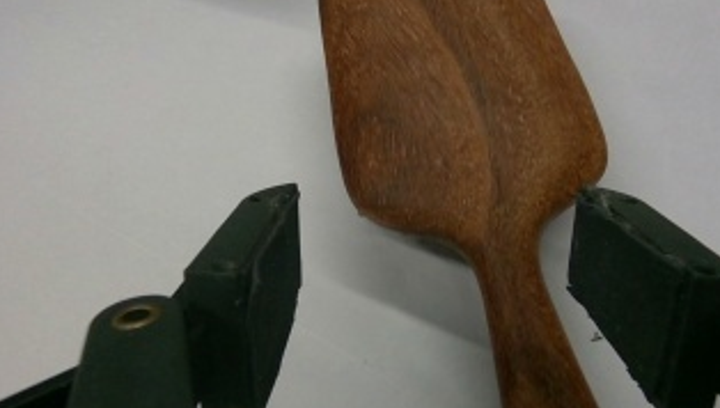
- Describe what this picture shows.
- A brown wooden object with a broad, flat head and a narrow handle lies on a pale surface, with two dark green gripper jaws on either side.
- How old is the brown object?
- I can't tell its age from the photo.
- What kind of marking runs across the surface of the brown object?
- It has a streaky wood grain with a darker band running along it.
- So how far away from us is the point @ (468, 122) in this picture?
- Estimated at 14.4 centimetres.
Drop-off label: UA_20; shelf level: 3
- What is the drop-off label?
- The drop-off label is UA_20.
